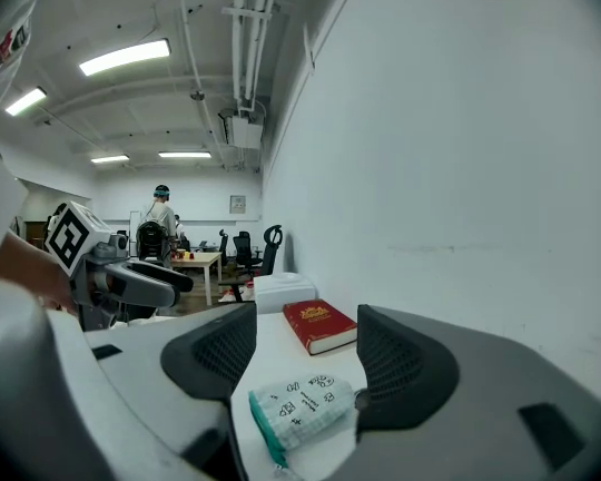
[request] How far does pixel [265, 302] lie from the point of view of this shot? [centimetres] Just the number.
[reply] 73.7
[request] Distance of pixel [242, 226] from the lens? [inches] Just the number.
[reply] 195.1
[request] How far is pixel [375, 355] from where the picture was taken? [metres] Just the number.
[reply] 0.075
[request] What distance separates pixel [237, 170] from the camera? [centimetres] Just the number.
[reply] 476.5
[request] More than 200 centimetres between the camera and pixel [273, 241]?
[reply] No
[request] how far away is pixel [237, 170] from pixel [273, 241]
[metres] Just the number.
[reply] 4.413
